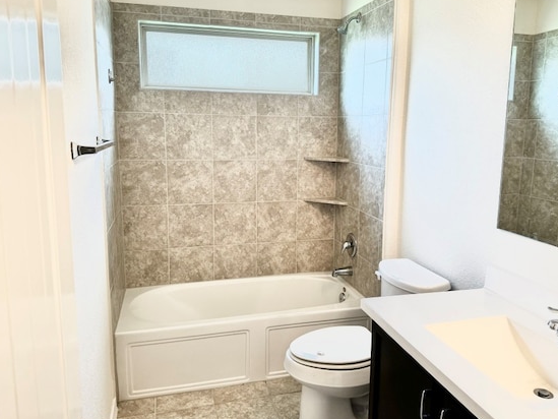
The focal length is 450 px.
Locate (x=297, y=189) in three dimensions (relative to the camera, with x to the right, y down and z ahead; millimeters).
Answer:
(143, -155, 3454)

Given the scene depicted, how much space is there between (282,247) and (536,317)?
6.96 ft

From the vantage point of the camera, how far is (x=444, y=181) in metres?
2.22

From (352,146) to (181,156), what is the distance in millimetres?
1225

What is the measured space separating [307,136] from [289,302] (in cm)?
129

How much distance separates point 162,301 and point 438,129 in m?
2.19

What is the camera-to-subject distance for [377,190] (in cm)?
280

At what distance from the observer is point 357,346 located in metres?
2.29

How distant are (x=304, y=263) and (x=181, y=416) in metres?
1.48

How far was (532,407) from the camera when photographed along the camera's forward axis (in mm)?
1097

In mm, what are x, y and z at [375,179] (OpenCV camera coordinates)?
(616, -192, 2825)

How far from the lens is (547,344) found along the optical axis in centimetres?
142

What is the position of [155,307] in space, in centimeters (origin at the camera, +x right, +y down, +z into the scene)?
(-87, 69, 319)

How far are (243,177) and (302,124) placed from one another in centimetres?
60

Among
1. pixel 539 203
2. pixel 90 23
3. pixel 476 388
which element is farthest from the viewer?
pixel 90 23

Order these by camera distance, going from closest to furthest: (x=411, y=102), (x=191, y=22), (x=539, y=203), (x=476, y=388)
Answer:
(x=476, y=388) → (x=539, y=203) → (x=411, y=102) → (x=191, y=22)

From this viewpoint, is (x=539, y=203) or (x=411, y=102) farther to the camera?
(x=411, y=102)

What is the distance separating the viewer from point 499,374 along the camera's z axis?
1470mm

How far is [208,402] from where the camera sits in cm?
265

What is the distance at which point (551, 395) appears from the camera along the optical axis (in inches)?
53.5

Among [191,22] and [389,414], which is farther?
[191,22]

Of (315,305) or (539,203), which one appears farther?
(315,305)

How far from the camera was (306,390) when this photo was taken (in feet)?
7.62
